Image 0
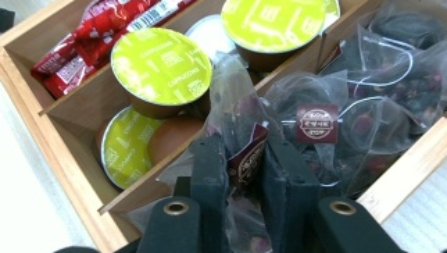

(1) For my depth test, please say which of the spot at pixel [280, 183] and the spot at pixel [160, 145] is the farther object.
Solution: The spot at pixel [160, 145].
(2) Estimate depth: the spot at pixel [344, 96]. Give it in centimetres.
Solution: 15.8 cm.
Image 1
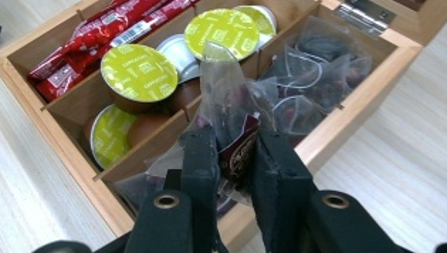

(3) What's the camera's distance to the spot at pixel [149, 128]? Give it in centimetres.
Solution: 21.4 cm.
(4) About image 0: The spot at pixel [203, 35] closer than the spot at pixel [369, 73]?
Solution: No.
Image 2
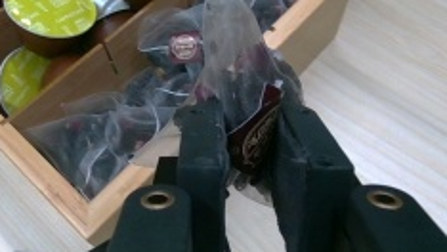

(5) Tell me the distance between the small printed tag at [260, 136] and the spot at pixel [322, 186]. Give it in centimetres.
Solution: 2.4 cm.
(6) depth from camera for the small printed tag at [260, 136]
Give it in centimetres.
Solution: 9.7 cm.
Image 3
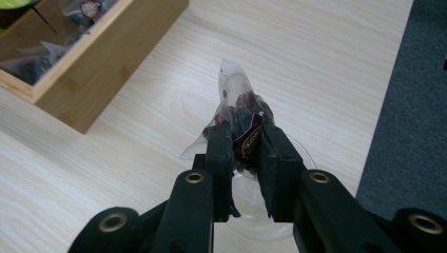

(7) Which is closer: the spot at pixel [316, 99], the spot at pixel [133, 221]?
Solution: The spot at pixel [133, 221].
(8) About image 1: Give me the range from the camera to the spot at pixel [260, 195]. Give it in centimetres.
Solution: 8.9 cm.
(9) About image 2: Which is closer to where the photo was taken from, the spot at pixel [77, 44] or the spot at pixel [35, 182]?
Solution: The spot at pixel [35, 182].
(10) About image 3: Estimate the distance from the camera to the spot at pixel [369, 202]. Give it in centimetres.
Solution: 96.8 cm.
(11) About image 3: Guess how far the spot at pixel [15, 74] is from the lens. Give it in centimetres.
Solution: 22.3 cm.
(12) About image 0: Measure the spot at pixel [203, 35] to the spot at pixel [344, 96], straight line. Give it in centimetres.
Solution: 9.2 cm.
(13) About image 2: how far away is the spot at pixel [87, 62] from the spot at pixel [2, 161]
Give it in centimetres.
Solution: 10.9 cm.
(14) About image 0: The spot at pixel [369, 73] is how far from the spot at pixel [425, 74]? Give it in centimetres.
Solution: 2.7 cm.
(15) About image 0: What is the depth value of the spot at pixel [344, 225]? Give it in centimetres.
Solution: 6.4 cm.
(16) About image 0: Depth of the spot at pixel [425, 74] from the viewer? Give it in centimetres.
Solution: 15.7 cm.
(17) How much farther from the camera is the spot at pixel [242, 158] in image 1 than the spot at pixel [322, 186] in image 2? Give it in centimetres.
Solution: 2.0 cm.
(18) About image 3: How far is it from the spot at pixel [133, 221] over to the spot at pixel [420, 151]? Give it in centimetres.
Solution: 137.3 cm.
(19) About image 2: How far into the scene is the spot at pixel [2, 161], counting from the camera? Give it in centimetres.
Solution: 28.3 cm.
